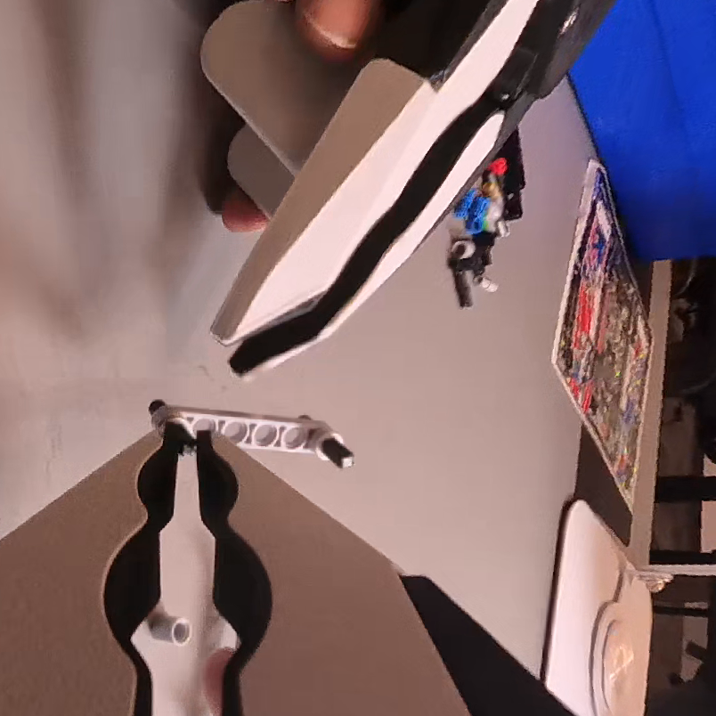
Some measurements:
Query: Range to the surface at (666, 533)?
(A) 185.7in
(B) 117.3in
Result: (B)
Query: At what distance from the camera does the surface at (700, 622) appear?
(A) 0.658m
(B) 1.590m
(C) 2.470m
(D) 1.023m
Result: (C)
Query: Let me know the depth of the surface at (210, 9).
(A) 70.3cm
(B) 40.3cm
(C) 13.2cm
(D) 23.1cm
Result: (D)
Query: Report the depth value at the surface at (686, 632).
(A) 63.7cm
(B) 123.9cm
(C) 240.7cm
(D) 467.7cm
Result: (C)
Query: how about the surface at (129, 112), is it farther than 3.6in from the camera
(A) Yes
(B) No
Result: (A)
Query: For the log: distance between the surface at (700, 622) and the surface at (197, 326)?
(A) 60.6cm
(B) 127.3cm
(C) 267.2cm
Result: (C)
